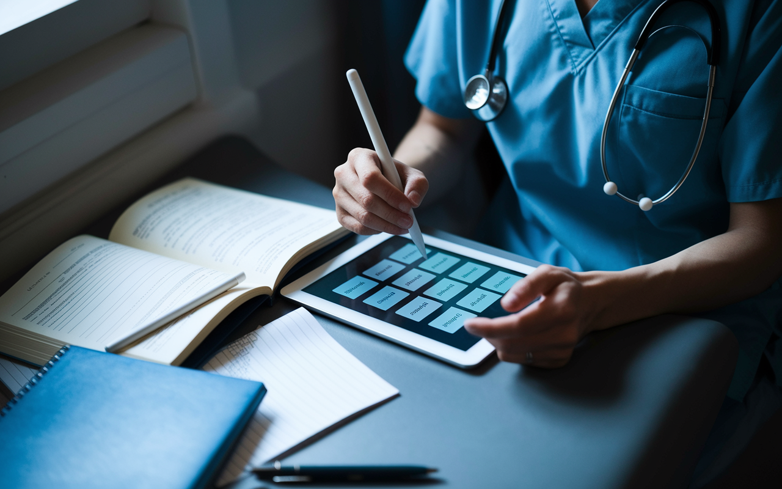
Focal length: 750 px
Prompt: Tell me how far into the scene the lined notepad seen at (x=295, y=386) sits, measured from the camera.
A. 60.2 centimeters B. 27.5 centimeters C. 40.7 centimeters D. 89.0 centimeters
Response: A. 60.2 centimeters

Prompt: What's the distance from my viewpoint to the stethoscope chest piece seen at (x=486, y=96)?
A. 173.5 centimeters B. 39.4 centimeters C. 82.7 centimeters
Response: C. 82.7 centimeters

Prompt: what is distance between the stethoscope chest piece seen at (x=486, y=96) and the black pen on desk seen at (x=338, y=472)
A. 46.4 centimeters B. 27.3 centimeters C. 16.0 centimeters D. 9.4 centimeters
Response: A. 46.4 centimeters

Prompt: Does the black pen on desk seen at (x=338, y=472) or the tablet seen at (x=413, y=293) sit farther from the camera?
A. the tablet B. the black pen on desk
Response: A. the tablet

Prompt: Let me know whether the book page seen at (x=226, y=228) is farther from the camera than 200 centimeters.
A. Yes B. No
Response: B. No

